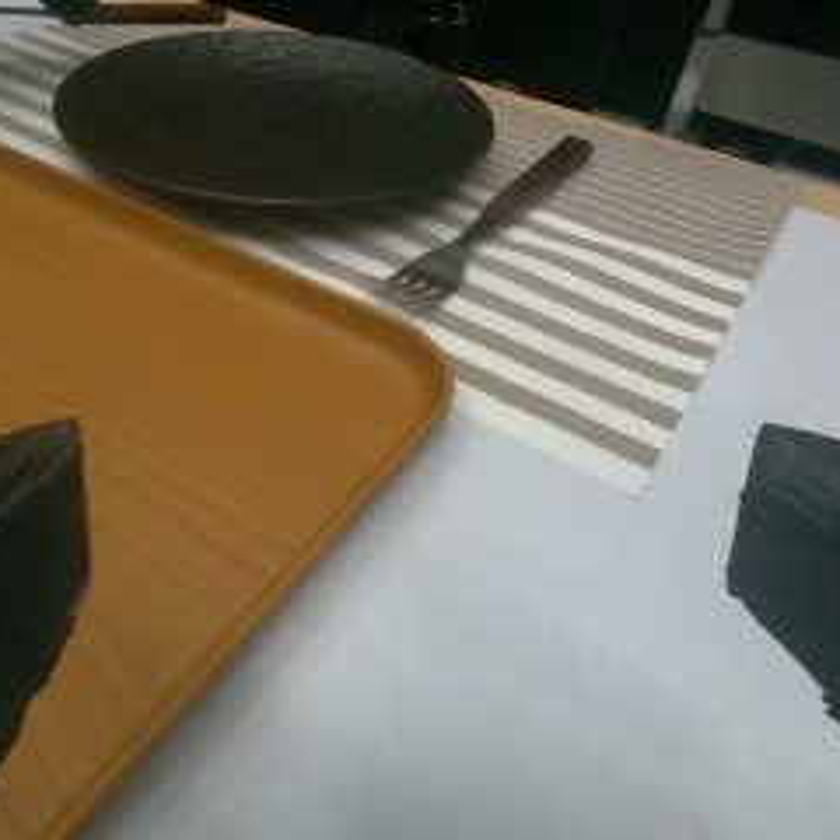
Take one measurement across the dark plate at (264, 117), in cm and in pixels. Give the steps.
True span ~ 20.5 cm
Edges: (57, 119), (491, 119)
Span in pixels = 491 - 57 = 434 px
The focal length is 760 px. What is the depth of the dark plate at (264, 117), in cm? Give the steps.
Distance = focal length * true span / span in pixels = 760 * 20.5 / 434 = 35.9 cm
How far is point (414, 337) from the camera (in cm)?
25.3
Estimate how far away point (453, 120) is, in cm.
37.6
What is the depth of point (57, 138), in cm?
36.9
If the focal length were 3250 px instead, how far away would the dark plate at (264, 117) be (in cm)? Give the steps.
Distance = focal length * true span / span in pixels = 3250 * 20.5 / 434 = 153.5 cm
